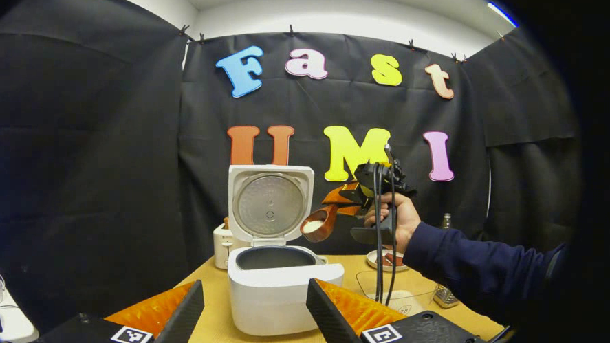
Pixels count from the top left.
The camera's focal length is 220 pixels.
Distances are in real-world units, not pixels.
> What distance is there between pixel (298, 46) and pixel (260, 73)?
29.8 centimetres
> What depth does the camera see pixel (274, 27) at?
104.3 centimetres
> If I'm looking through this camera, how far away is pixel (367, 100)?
102.2 centimetres
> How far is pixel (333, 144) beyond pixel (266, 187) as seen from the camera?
44.9 centimetres
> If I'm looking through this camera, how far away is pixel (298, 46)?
104.3 centimetres
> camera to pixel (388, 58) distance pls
102.2 centimetres
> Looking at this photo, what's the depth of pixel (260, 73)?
102.1 centimetres
